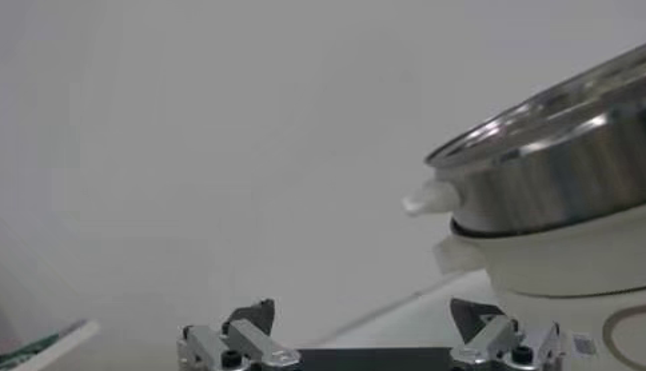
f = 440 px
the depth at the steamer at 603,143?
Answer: It's about 10.3 in away.
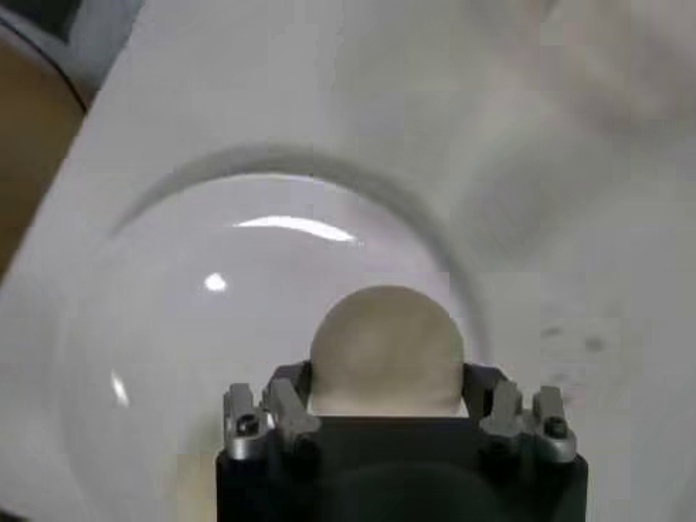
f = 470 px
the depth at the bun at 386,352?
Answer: It's about 8.6 in away.
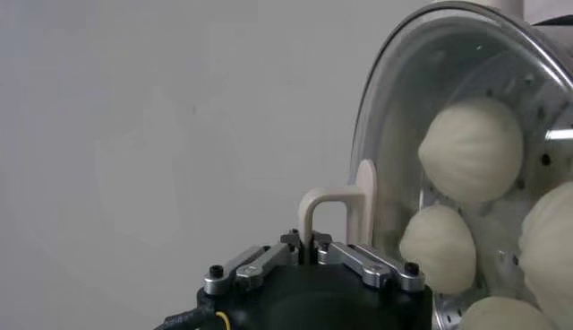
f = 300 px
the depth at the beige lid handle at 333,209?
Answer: It's about 20.1 in away.
